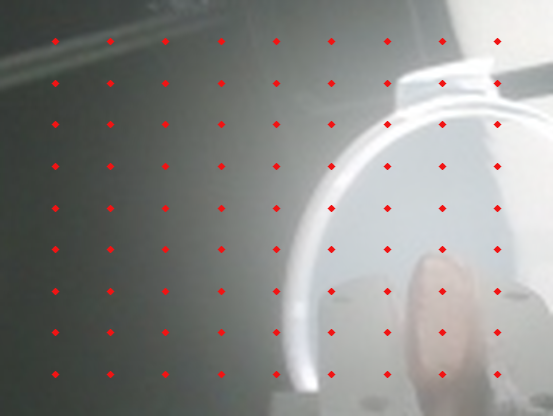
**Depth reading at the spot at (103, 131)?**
1.43 m

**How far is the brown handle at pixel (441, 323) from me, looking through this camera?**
0.09 m

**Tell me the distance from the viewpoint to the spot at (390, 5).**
1.56 m

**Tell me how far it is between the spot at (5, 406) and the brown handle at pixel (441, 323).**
1.31 m

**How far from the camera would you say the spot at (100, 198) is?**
1.42 m

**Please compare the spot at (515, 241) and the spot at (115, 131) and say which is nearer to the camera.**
the spot at (515, 241)

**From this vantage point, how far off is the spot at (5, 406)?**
1.30 m

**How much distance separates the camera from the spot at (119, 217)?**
1.44 m

